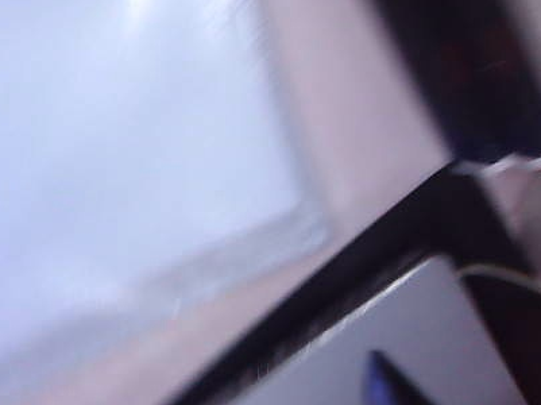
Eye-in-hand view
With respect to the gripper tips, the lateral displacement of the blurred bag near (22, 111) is 0.069 m left.
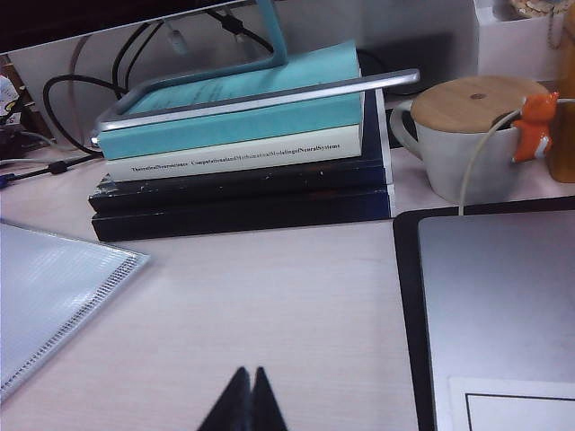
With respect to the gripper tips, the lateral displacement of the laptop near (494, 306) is 0.119 m right.
